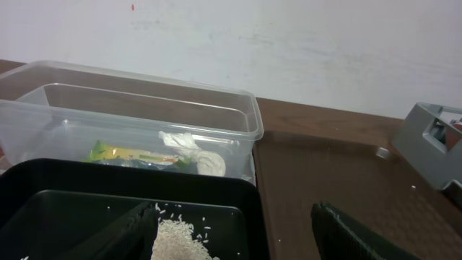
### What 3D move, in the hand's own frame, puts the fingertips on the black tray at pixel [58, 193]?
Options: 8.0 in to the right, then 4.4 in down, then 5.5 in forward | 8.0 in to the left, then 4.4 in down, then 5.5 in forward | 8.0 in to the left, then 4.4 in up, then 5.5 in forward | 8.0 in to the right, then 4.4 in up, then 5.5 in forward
8.0 in to the left, then 4.4 in down, then 5.5 in forward

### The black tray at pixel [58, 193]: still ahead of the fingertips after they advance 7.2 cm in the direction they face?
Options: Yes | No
Yes

